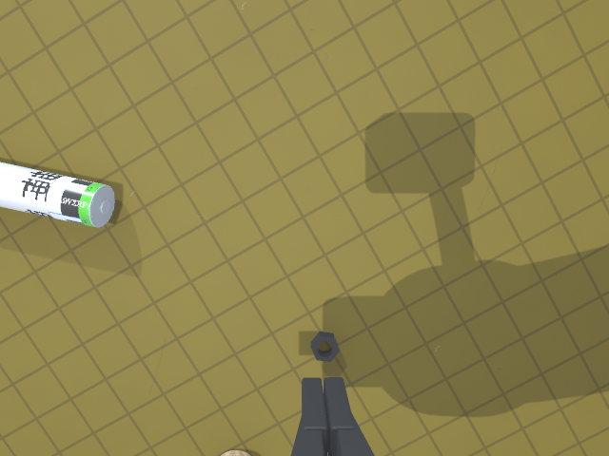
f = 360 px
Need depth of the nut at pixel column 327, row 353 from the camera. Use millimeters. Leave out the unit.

185

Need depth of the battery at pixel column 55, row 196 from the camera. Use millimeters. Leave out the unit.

161

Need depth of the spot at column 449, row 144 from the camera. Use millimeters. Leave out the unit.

178

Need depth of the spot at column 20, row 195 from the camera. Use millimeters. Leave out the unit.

161

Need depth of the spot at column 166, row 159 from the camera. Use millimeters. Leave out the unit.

180

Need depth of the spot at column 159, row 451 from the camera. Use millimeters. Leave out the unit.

195

